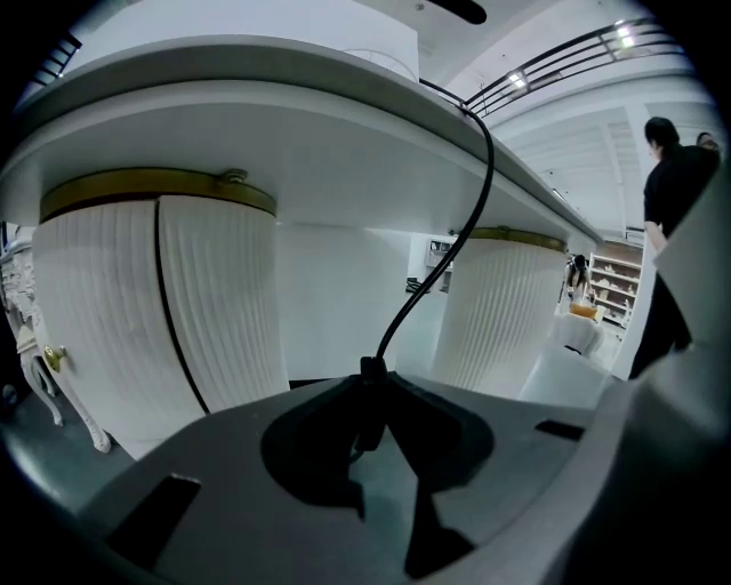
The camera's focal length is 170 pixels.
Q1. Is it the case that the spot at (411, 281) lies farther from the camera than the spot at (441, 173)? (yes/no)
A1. Yes.

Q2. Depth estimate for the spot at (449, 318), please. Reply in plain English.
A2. Looks like 16.3 inches.

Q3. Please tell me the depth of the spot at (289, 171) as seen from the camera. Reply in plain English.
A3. It's 5.2 inches away.

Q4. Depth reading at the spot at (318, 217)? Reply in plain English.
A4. Around 16.2 inches.

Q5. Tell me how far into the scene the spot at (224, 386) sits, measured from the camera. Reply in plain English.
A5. Roughly 5.9 inches from the viewpoint.

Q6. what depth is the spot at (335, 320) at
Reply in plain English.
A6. I'd say 25.4 inches.

